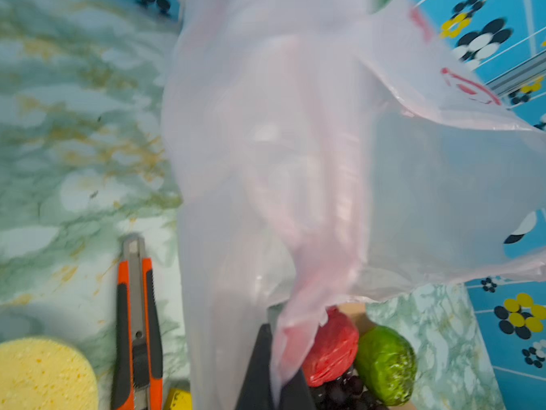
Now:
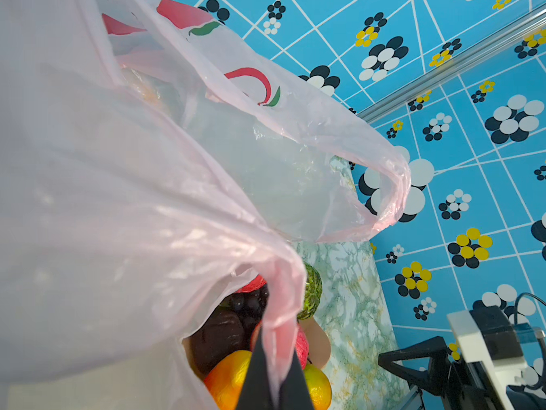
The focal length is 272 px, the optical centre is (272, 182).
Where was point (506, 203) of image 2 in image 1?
out of view
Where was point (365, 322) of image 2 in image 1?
[461, 371]
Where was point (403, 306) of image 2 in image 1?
[507, 346]
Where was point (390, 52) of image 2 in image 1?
[487, 37]
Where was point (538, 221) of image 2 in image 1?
out of view
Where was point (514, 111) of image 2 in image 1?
out of view
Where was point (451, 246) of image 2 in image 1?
out of view
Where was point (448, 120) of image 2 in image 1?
out of view
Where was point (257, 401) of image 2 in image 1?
on the gripper
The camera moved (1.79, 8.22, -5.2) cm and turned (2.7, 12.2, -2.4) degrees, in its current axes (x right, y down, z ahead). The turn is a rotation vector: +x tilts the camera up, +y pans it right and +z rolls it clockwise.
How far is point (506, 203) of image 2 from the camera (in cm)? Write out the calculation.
Match in image 1: out of view, so can't triangulate
Depth ≈ 65.2 cm
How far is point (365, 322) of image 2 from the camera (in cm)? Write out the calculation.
Match in image 1: (461, 371)
Lens distortion: small, but non-square pixels can throw off triangulation
Depth ≈ 62.8 cm
